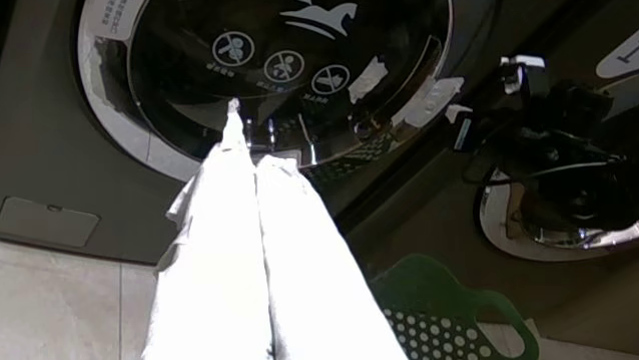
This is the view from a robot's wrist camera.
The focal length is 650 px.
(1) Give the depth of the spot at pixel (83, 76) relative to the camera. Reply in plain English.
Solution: The spot at pixel (83, 76) sits 81.9 cm from the camera.
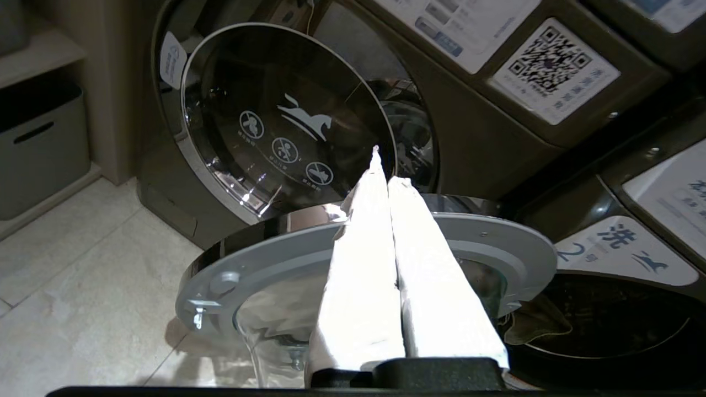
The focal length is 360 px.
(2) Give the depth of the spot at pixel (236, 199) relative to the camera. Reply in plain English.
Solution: The spot at pixel (236, 199) sits 79.3 cm from the camera.
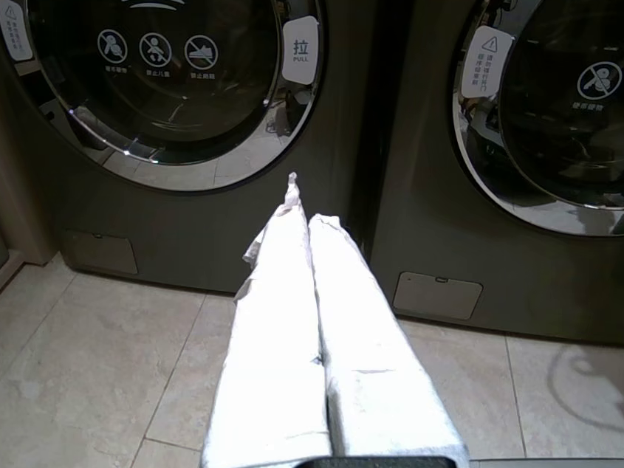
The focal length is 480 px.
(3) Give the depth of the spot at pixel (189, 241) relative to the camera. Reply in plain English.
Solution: The spot at pixel (189, 241) sits 101.4 cm from the camera.
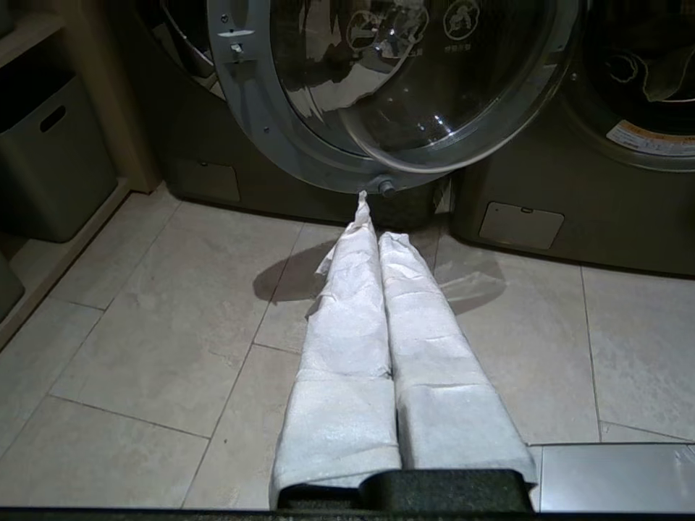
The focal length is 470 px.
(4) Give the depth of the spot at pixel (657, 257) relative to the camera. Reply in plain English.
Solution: The spot at pixel (657, 257) sits 105.5 cm from the camera.
